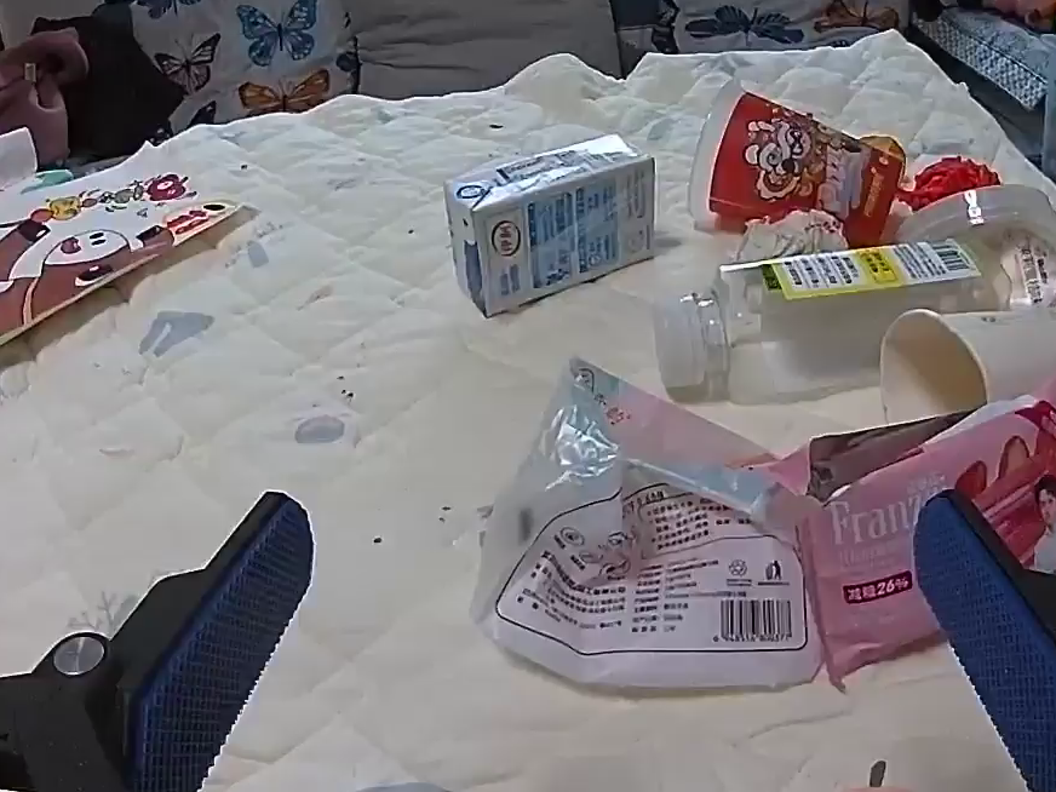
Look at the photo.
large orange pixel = not visible
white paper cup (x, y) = (991, 362)
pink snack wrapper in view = true
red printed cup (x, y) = (791, 168)
